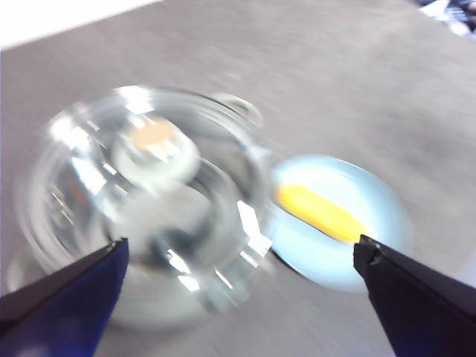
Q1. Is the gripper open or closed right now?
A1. The gripper is open.

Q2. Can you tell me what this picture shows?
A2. A robot gripper's two dark fingers reach over a grey surface holding a metal pot with a clear lid and a light blue plate with a yellow object on it.

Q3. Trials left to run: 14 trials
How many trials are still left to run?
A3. 14 trials

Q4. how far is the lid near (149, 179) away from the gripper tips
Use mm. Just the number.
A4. 190

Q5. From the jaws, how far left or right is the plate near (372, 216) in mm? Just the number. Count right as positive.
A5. +184

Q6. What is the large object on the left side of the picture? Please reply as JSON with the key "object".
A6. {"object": "metal pot with a clear lid"}

